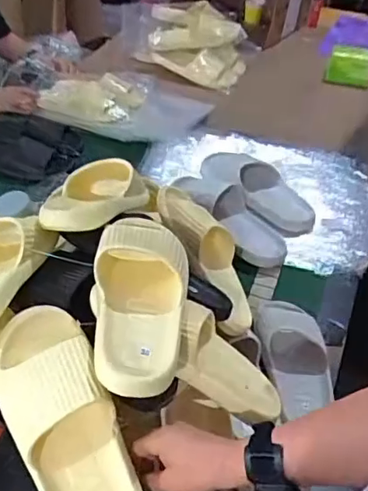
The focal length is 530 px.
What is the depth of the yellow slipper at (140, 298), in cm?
58.4
